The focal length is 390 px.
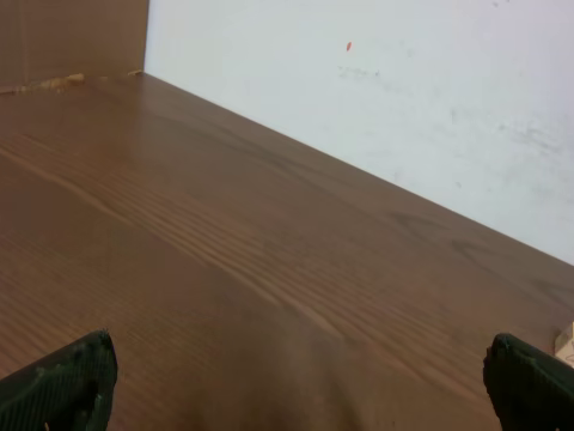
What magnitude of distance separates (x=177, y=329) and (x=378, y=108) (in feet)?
1.421

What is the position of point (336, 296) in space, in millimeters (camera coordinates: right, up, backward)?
(47, -76, -366)

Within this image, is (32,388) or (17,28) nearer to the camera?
(32,388)

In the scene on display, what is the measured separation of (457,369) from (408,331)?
0.051 metres

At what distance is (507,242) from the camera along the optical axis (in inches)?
21.62

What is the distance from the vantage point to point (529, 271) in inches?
19.68

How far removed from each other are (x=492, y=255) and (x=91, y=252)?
0.473m

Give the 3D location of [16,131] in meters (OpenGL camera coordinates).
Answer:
(-0.311, 0.097, -0.454)

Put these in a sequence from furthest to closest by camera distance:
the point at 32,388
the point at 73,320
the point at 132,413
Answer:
the point at 73,320 > the point at 132,413 > the point at 32,388

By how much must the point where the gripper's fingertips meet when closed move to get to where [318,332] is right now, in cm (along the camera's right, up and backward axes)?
(2.4, -6.4, -22.9)

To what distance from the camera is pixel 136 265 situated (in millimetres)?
335

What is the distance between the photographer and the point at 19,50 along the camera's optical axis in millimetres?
513

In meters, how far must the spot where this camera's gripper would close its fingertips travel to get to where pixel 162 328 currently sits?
0.222

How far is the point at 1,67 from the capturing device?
50.2cm

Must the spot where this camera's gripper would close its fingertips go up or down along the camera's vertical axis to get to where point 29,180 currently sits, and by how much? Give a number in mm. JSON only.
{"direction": "up", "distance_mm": 69}

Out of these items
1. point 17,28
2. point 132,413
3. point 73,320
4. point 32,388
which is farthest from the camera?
point 17,28

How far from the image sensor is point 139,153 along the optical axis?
1.588 feet

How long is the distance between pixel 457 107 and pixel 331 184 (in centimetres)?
20.5

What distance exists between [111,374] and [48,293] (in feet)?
0.771

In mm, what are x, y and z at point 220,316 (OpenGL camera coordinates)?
(-53, -81, -312)

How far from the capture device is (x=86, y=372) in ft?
0.279

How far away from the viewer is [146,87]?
66.6 cm

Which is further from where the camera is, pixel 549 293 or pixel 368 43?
pixel 368 43

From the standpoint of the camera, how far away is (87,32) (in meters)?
0.586

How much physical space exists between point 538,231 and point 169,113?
581 millimetres

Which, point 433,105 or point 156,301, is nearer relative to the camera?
point 156,301

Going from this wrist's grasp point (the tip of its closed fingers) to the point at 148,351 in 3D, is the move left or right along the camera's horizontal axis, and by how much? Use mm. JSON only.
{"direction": "left", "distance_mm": 98}
